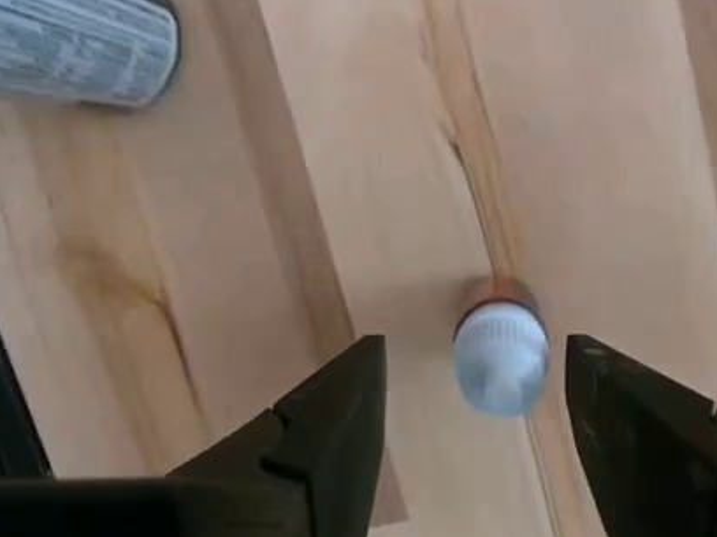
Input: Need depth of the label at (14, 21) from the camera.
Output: 98 mm
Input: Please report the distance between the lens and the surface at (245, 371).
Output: 144 mm
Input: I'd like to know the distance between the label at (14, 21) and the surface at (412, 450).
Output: 115 mm
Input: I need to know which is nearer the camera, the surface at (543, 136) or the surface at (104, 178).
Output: the surface at (543, 136)
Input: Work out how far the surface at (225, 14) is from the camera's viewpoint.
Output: 131 mm
